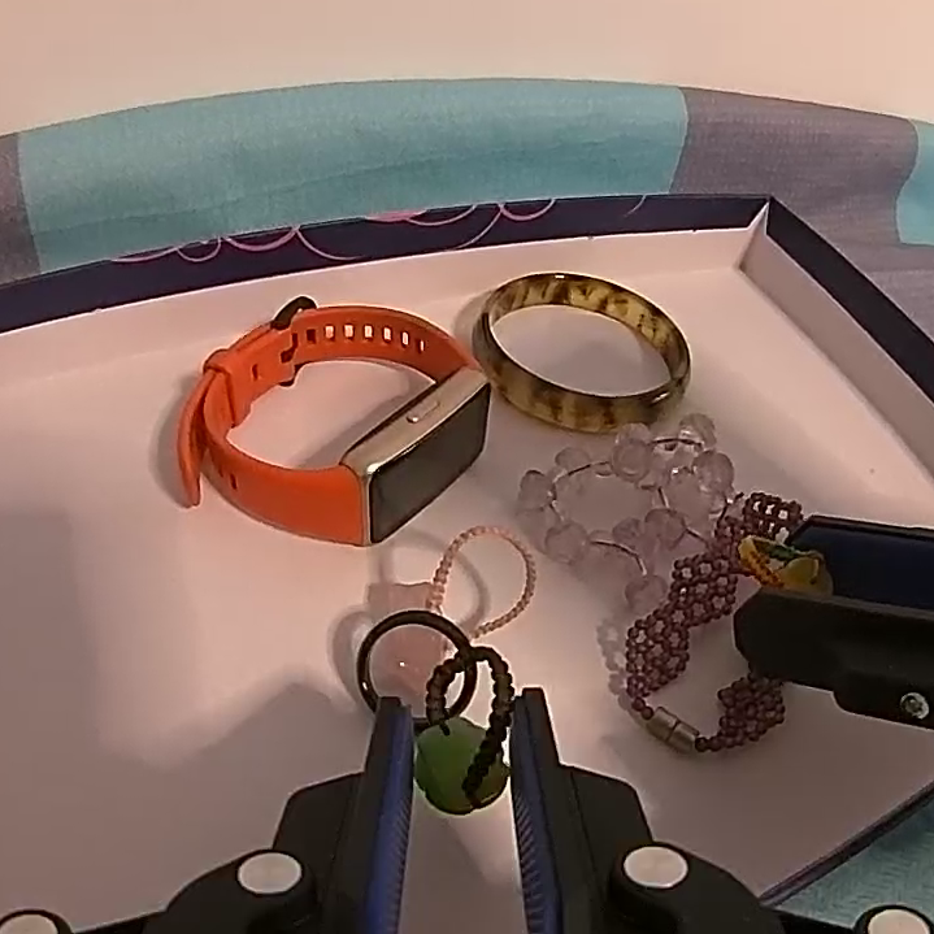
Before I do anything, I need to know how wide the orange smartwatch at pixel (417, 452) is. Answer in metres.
It measures about 0.066 m.
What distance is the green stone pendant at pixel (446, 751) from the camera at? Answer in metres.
I'd say 0.131 m.
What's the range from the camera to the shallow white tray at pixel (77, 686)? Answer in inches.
That's 5.6 in.
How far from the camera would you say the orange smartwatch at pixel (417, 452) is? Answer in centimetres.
It's about 16.2 cm away.
